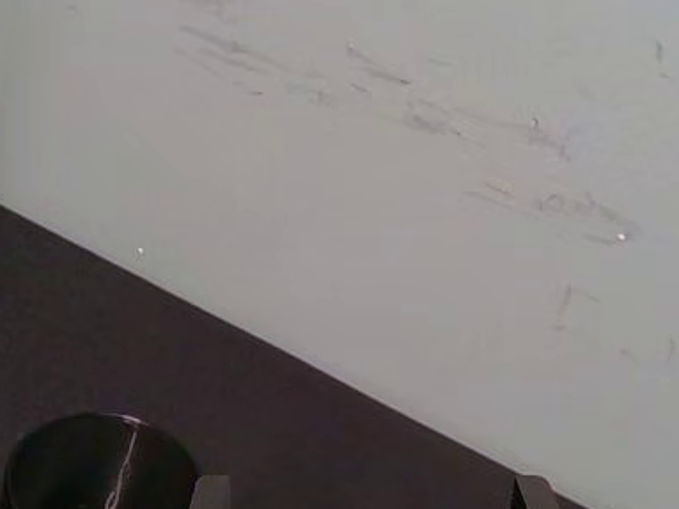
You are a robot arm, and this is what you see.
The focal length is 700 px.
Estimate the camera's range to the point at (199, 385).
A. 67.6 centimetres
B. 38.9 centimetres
B. 38.9 centimetres
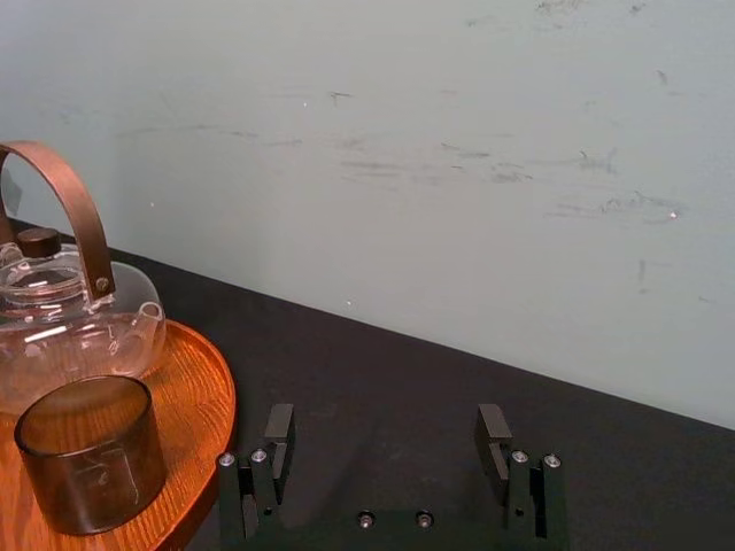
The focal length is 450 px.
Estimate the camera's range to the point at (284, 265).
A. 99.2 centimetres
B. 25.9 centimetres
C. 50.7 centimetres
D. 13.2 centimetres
C. 50.7 centimetres
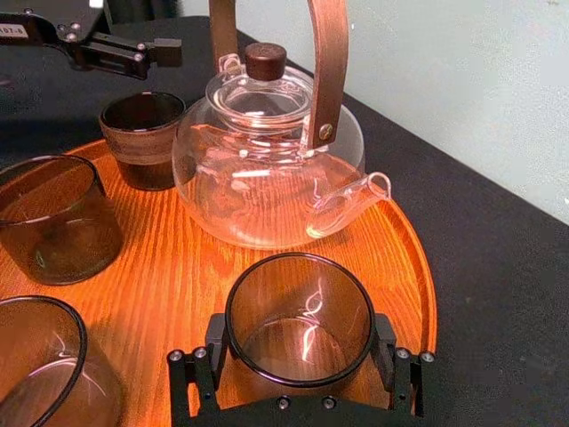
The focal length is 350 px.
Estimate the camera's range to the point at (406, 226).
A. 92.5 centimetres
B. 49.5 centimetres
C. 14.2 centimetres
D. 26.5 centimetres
D. 26.5 centimetres
